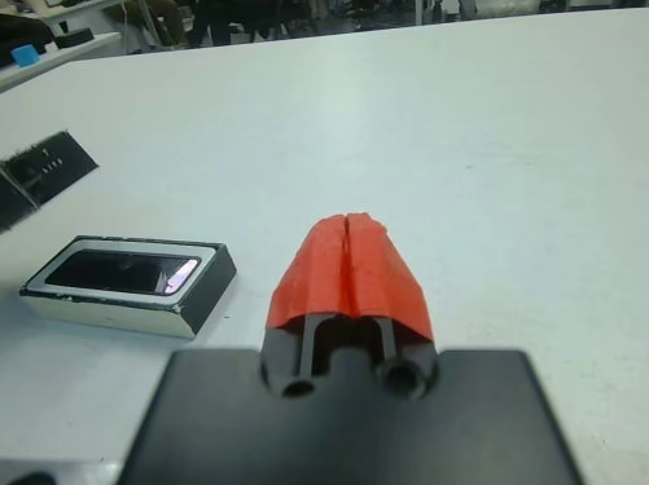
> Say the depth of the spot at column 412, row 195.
The spot at column 412, row 195 lies at roughly 0.250 m from the camera.
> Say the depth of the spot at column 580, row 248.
The spot at column 580, row 248 lies at roughly 0.185 m from the camera.
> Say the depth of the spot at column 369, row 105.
The spot at column 369, row 105 lies at roughly 0.389 m from the camera.
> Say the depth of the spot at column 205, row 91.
The spot at column 205, row 91 lies at roughly 0.530 m from the camera.
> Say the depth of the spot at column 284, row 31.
The spot at column 284, row 31 lies at roughly 2.609 m from the camera.
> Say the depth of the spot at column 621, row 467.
The spot at column 621, row 467 lies at roughly 0.111 m from the camera.
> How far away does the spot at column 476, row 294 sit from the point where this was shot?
From where the picture was taken, the spot at column 476, row 294 is about 0.176 m away.
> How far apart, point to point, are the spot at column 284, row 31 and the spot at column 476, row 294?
distance from the spot at column 284, row 31 to the spot at column 476, row 294 is roughly 2.828 m
